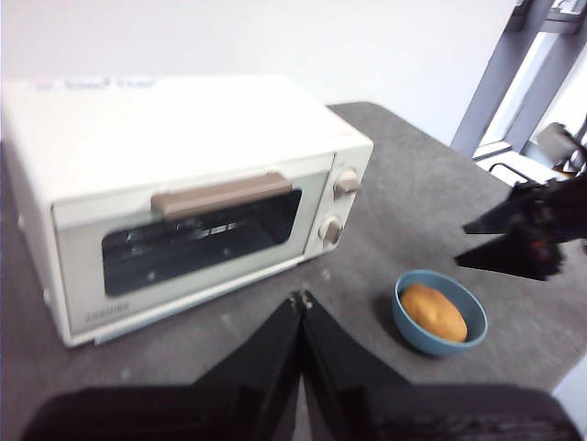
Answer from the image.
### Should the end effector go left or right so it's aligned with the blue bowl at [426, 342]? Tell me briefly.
My answer: right.

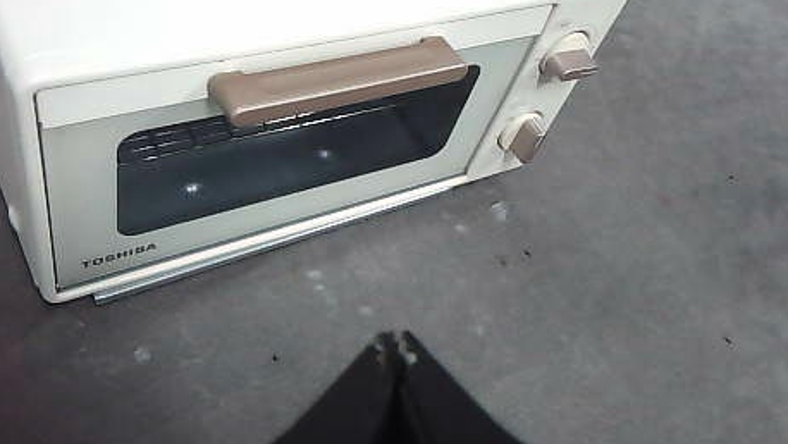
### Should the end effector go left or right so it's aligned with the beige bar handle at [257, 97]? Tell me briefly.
My answer: left.

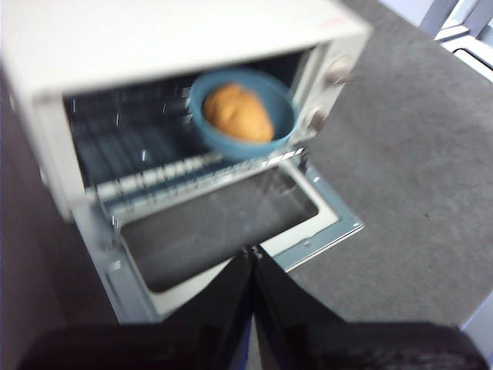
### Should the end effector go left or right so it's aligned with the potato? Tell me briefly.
My answer: left.

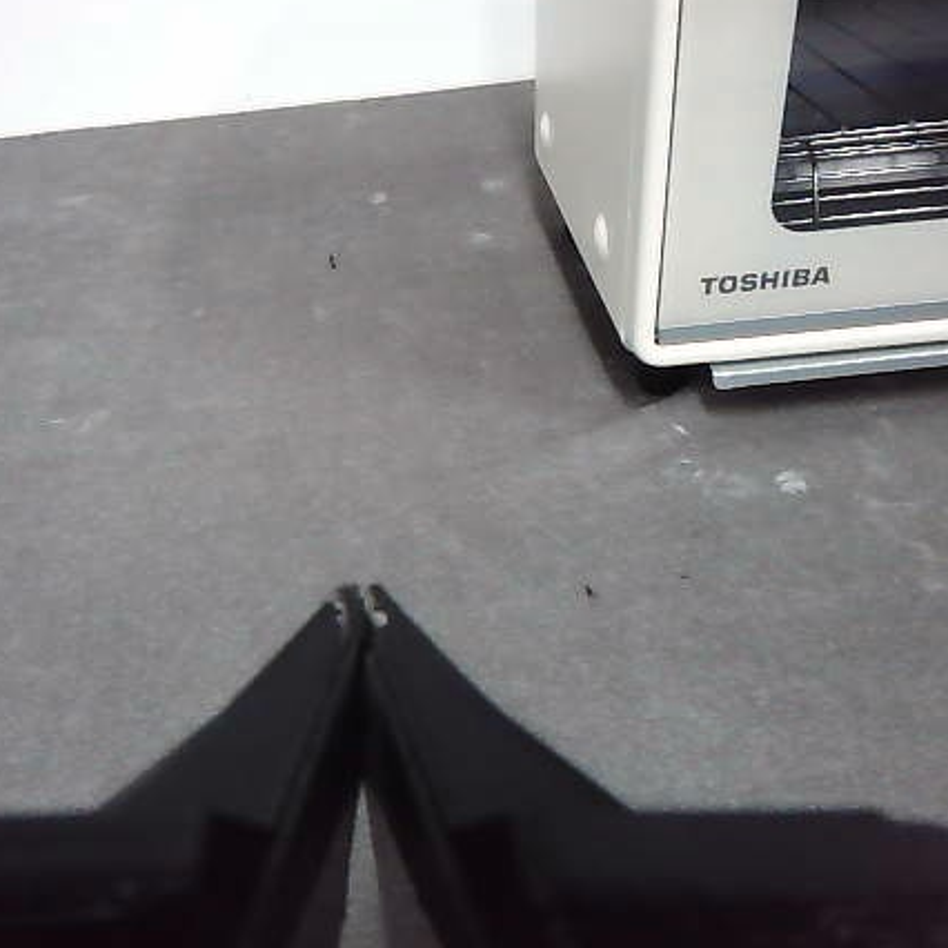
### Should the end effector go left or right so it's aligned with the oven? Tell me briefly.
My answer: right.

